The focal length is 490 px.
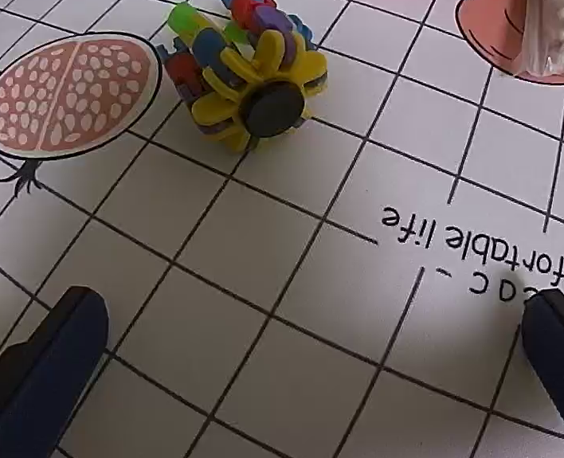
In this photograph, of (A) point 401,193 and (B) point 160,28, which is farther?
(B) point 160,28

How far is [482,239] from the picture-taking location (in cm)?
11.6

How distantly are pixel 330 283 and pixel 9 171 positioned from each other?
10.0cm

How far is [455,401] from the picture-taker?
9.9 centimetres

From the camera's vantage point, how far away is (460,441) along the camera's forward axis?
9.5 cm

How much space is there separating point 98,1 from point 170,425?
0.507 ft

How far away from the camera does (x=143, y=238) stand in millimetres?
121

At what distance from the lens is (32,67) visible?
5.98 inches

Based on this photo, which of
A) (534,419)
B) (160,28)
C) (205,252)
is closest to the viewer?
(534,419)

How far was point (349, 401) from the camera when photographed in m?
0.101

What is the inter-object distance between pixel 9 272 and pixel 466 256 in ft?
0.389

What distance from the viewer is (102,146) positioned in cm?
13.5

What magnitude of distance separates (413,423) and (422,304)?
0.092 feet

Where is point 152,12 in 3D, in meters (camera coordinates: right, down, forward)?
(-0.048, -0.077, 0.161)

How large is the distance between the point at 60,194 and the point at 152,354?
0.054m

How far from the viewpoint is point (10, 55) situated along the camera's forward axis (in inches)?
6.14

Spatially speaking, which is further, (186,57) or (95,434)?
(186,57)

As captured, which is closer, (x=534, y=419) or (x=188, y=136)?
(x=534, y=419)

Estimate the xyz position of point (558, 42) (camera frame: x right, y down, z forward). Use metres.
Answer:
(0.093, -0.060, 0.137)

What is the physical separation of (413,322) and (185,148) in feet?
0.249

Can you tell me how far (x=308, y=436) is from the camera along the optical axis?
0.322 feet

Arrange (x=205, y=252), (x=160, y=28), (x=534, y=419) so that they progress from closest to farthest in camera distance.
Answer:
(x=534, y=419) → (x=205, y=252) → (x=160, y=28)

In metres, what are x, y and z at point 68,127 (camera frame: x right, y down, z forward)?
(-0.066, -0.029, 0.138)
